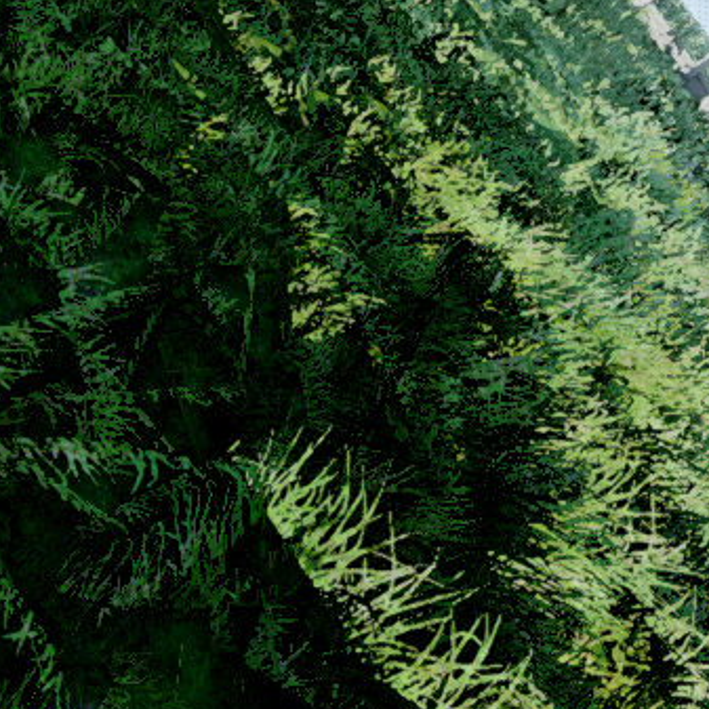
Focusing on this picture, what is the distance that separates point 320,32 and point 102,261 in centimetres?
410

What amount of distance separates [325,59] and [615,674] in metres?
5.46

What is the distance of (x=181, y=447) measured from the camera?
3.44 metres

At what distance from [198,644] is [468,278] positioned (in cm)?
430

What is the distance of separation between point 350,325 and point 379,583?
5.73ft

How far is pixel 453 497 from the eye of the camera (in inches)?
189

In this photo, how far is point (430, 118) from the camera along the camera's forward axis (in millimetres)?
7482

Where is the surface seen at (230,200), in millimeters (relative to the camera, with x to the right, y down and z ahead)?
(-854, -1056, 4455)

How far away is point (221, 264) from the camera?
13.6ft

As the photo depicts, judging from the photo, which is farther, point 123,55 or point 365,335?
point 365,335

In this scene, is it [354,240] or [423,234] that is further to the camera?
[423,234]

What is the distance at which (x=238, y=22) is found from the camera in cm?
538

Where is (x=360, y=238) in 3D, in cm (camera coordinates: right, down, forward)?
(3, -97, 556)

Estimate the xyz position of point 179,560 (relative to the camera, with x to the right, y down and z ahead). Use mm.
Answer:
(-790, 904, 3040)

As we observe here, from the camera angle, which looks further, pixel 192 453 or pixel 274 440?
pixel 274 440

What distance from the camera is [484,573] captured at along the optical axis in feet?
15.5

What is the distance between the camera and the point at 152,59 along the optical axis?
4358mm

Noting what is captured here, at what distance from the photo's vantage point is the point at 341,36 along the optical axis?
6420mm

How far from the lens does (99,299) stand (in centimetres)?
314

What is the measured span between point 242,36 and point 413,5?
437cm

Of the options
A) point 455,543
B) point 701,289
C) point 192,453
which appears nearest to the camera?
point 192,453

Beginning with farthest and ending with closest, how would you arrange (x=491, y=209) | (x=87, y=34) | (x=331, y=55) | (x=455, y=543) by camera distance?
1. (x=491, y=209)
2. (x=331, y=55)
3. (x=455, y=543)
4. (x=87, y=34)

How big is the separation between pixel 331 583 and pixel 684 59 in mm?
27879
